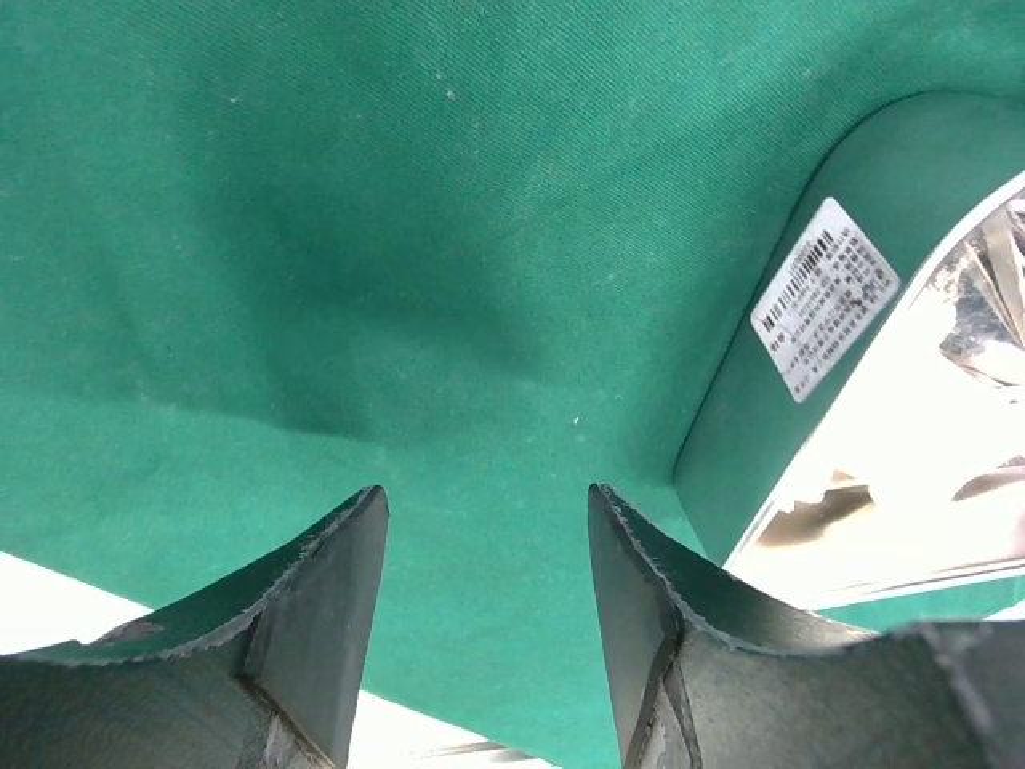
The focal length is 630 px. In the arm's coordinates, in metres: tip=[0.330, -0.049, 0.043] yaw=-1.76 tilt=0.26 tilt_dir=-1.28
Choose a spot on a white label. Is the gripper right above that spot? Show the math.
White label: pixel (835, 281)
Spot straight below the gripper: (466, 410)
Offset right in the picture ≈ 0.084 m
Offset up in the picture ≈ 0.041 m
Picture right, in the arm's axes = (cos(yaw), sin(yaw)) = (cos(-1.76), sin(-1.76)) = (-0.188, -0.982)
Picture up, in the arm's axes = (-sin(yaw), cos(yaw)) = (0.982, -0.188)
Move = offset right · picture right + offset up · picture up = 0.084 · (-0.188, -0.982) + 0.041 · (0.982, -0.188) = (0.024, -0.090) m
New position = tip + move = (0.330, -0.049) + (0.024, -0.090) = (0.354, -0.139) m
Distance to move = √(0.024² + (-0.090)²) = 0.093 m
Lined up (within 0.02 m)? 0.093 ≥ 0.02, so no
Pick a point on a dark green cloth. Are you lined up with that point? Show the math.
Dark green cloth: pixel (436, 252)
Spot straight below the gripper: (466, 410)
Offset right in the picture ≈ -0.004 m
Offset up in the picture ≈ 0.049 m
Picture right, in the arm's axes = (cos(yaw), sin(yaw)) = (cos(-1.76), sin(-1.76)) = (-0.188, -0.982)
Picture up, in the arm's axes = (-sin(yaw), cos(yaw)) = (0.982, -0.188)
Move = offset right · picture right + offset up · picture up = -0.004 · (-0.188, -0.982) + 0.049 · (0.982, -0.188) = (0.049, -0.005) m
New position = tip + move = (0.330, -0.049) + (0.049, -0.005) = (0.379, -0.054) m
Distance to move = √(0.049² + (-0.005)²) = 0.049 m
Lined up (within 0.02 m)? 0.049 ≥ 0.02, so no
